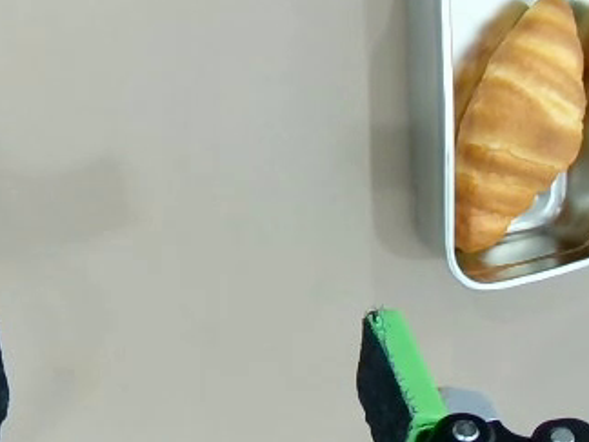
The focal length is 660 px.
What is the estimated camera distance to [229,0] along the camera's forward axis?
308 mm

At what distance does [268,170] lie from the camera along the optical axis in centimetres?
33.8

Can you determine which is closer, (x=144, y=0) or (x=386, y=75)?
(x=144, y=0)

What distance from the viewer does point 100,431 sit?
13.72 inches

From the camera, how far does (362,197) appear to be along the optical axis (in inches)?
14.11

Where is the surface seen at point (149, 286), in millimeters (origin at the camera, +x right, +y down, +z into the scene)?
(-74, 35, 335)

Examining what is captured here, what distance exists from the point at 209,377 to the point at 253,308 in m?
0.047

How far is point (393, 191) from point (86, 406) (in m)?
0.207

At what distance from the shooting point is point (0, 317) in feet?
1.033

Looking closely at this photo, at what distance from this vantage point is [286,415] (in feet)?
1.252

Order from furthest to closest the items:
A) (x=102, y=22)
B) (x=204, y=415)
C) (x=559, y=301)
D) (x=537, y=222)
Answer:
(x=559, y=301) → (x=537, y=222) → (x=204, y=415) → (x=102, y=22)

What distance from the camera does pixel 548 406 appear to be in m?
0.450

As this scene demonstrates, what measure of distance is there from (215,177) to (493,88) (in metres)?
0.151

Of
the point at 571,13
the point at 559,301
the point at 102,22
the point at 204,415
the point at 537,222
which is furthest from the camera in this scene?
the point at 559,301

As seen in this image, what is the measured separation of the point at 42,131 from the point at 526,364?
1.119 feet

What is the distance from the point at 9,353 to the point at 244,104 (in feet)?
0.590

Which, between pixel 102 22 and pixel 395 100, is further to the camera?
pixel 395 100

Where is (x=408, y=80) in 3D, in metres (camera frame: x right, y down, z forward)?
(0.063, -0.075, 0.350)

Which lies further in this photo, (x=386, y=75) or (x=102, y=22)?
(x=386, y=75)

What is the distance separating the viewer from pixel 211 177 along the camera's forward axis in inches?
12.96

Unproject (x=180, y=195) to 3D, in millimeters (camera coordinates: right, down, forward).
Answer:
(-57, -12, 327)

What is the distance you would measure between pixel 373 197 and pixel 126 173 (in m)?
0.134

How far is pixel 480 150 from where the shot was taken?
1.092ft
